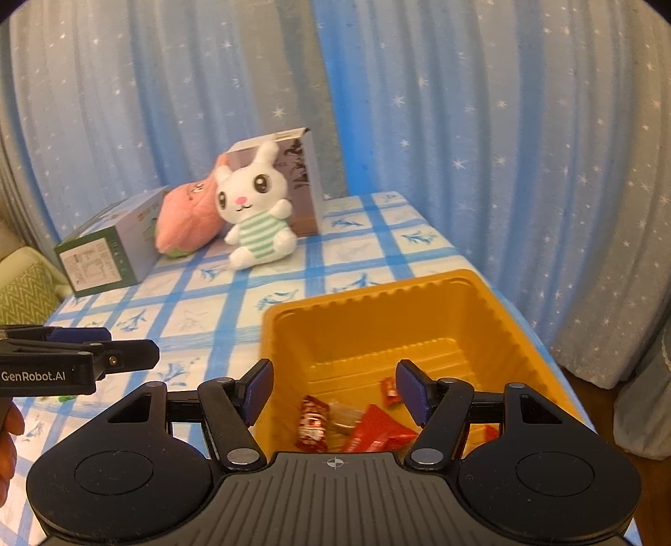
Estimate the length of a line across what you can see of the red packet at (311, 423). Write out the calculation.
True span ≈ 2.1 cm
Endpoints: (299, 422), (326, 426)
Apparent span = √((326 - 299)² + (426 - 422)²) = 27 px
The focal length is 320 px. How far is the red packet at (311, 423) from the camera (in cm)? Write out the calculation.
Depth = focal length · true span / apparent span = 320 · 2.1 / 27 = 24.9 cm
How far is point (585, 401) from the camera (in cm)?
87.1
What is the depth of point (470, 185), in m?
0.65
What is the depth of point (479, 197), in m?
0.66
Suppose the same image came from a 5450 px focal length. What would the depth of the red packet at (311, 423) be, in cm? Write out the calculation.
Depth = focal length · true span / apparent span = 5450 · 2.1 / 27 = 423.9 cm
